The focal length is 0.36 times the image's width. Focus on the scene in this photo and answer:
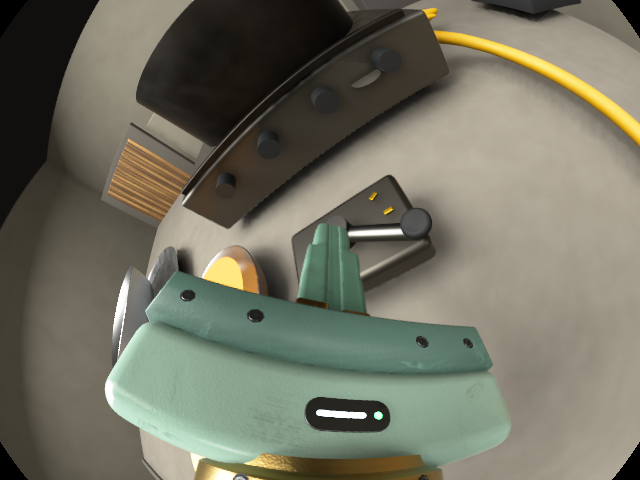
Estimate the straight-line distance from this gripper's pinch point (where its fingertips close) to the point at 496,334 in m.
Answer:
0.19

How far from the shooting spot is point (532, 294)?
0.15m

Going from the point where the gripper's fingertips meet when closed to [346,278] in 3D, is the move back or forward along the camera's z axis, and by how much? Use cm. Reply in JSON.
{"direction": "back", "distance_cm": 5.1}

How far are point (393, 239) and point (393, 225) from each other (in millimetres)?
12

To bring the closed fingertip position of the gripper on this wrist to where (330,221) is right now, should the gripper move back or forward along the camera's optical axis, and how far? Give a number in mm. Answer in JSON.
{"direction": "forward", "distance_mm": 71}

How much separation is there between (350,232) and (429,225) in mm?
77

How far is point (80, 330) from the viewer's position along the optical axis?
1.09 metres

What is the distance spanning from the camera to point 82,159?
1.38 meters

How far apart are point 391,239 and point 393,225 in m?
0.01

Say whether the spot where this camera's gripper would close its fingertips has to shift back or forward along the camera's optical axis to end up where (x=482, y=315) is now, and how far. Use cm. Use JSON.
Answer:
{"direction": "forward", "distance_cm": 2.7}

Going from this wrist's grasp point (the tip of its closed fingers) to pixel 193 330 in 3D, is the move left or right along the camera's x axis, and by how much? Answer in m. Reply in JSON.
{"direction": "left", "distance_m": 0.038}

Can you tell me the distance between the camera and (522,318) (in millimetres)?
151

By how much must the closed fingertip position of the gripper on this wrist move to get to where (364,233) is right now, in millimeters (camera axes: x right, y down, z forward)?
(33, -5, 50)

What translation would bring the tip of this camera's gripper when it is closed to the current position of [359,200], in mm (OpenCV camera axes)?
(36, -42, 91)

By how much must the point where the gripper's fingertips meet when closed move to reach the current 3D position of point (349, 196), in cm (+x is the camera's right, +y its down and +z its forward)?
(4.0, -6.7, 19.9)

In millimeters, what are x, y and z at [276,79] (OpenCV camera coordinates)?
(-63, -231, 268)

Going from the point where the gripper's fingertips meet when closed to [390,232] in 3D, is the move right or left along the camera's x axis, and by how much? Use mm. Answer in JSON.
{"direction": "right", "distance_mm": 53}

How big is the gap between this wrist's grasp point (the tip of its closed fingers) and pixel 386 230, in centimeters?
6.2

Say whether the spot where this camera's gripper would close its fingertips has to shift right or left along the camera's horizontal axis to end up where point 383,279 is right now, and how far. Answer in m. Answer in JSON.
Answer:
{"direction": "right", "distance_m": 0.056}

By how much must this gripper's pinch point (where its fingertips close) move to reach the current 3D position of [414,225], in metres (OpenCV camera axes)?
(0.064, -0.010, 0.009)
